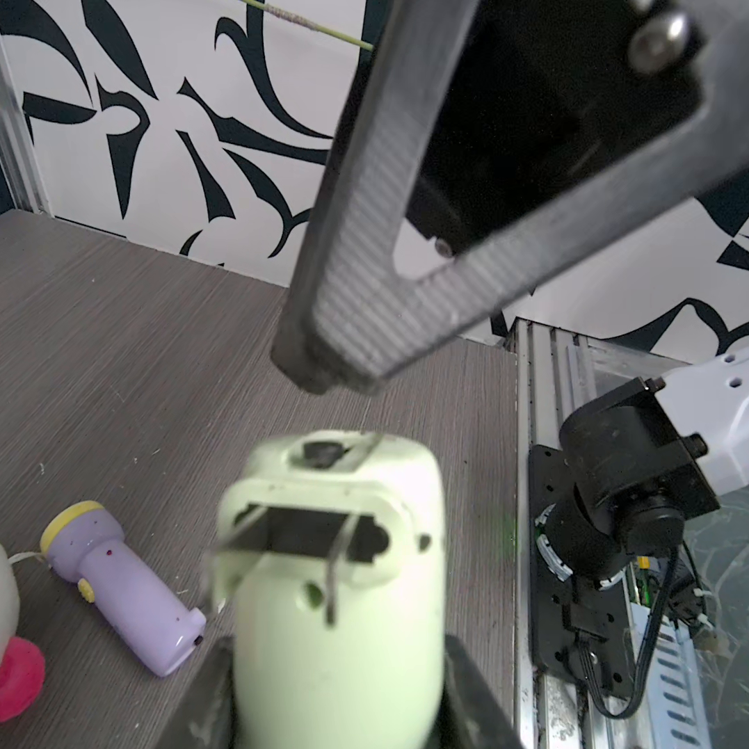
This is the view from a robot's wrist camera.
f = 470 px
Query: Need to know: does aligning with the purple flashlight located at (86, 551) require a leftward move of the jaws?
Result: Yes.
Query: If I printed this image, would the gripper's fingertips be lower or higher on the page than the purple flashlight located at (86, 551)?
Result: Lower.
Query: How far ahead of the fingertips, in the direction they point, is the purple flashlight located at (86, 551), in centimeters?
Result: 17.2
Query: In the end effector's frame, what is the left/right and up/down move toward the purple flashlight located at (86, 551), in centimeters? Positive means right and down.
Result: (-16.1, 13.6)
